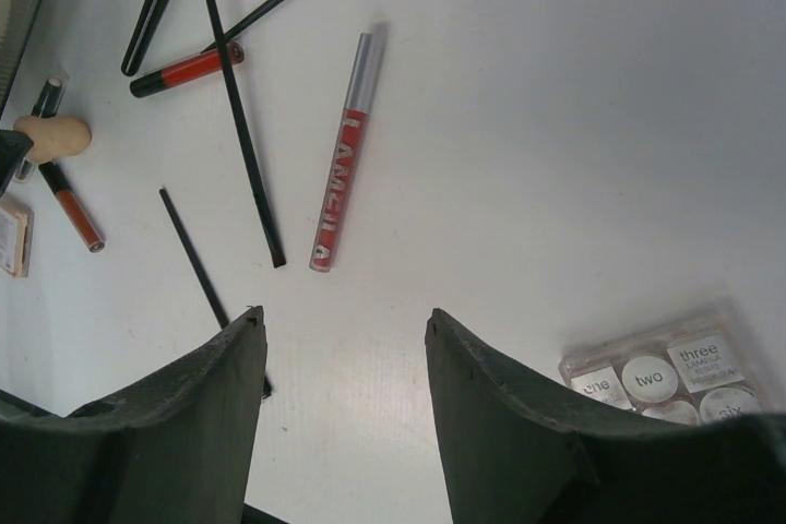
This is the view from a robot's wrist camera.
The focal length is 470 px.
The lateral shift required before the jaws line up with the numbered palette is 0.13 meters to the right.
